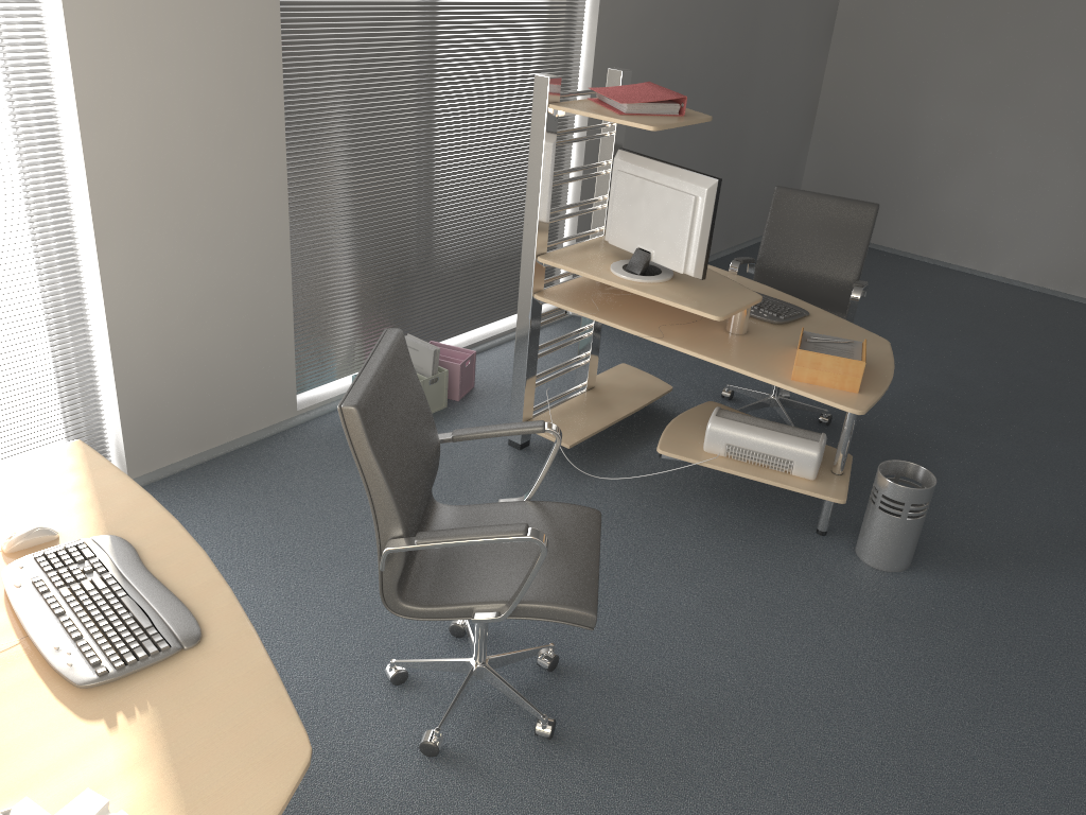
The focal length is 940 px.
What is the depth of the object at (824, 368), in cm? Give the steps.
Edges: (794, 361), (863, 375)
Physical size ≈ 24.8 cm
Apparent size = √((863 − 794)² + (375 − 361)²) = 70 px
Distance from the camera = focal length × physical size ÷ apparent size = 940 × 24.8 ÷ 70 = 333.0 cm
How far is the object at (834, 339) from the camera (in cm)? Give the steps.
Edges: (806, 339), (854, 341)
Physical size ≈ 17.5 cm
Apparent size = √((854 − 806)² + (341 − 339)²) = 48 px
Distance from the camera = focal length × physical size ÷ apparent size = 940 × 17.5 ÷ 48 = 342.7 cm
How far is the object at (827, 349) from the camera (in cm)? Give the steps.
Edges: (799, 344), (865, 358)
Physical size ≈ 23.8 cm
Apparent size = √((865 − 799)² + (358 − 344)²) = 67 px
Distance from the camera = focal length × physical size ÷ apparent size = 940 × 23.8 ÷ 67 = 333.9 cm
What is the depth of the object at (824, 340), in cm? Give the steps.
Edges: (806, 339), (847, 340)
Physical size ≈ 14.9 cm
Apparent size = √((847 − 806)² + (340 − 339)²) = 41 px
Distance from the camera = focal length × physical size ÷ apparent size = 940 × 14.9 ÷ 41 = 341.6 cm
